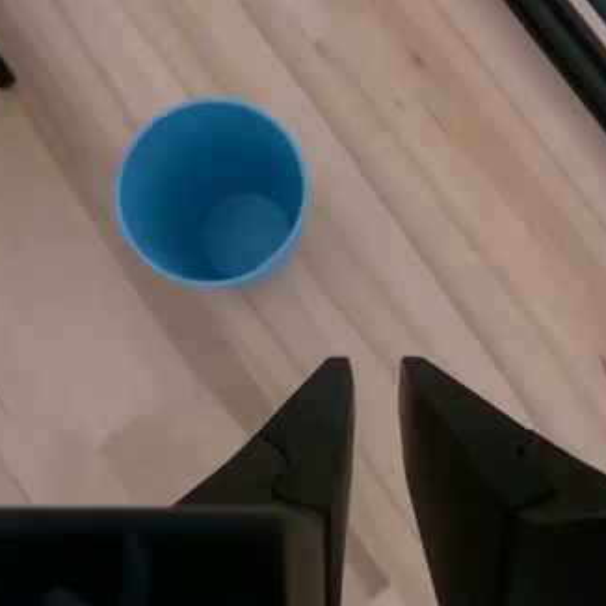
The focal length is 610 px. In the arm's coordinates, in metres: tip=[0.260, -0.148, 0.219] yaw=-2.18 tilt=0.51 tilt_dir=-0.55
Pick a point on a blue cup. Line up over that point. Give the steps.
Blue cup: pixel (212, 192)
Where the gripper would land: (356, 370)
Gap right in the picture ≈ -0.078 m
Gap up in the picture ≈ 0.097 m
Picture right, in the arm's axes = (cos(yaw), sin(yaw)) = (cos(-2.18), sin(-2.18)) = (-0.572, -0.820)
Picture up, in the arm's axes = (-sin(yaw), cos(yaw)) = (0.820, -0.572)
Move = gap right × picture right + gap up × picture up = -0.078 × (-0.572, -0.820) + 0.097 × (0.820, -0.572) = (0.124, 0.008) m
Target = tip + move = (0.260, -0.148) + (0.124, 0.008) = (0.384, -0.140) m
Length of the move = √(0.124² + 0.008²) = 0.124 m
Lined up already (within 0.02 m)? 0.124 ≥ 0.02, so no
